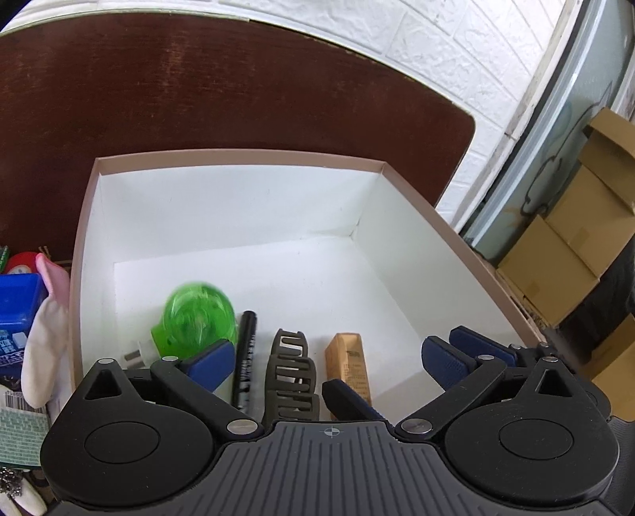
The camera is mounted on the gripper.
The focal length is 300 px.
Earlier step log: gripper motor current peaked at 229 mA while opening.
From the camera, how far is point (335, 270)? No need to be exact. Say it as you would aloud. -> Fourteen inches.
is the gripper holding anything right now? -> No, the jaws are open and nothing is held between them.
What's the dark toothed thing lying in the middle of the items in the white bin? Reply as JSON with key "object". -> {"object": "hair claw clip"}
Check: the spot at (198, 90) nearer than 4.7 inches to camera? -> No.
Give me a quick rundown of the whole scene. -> An open black gripper with blue pads is at the near edge of a white bin with a tan rim, which holds a few small items including a green translucent one. Behind the bin is a dark brown wooden panel against a white brick-patterned wall. Assorted clutter sits to the left, and cardboard boxes are stacked on the right.
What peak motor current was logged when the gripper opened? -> The logged peak was 229 mA.
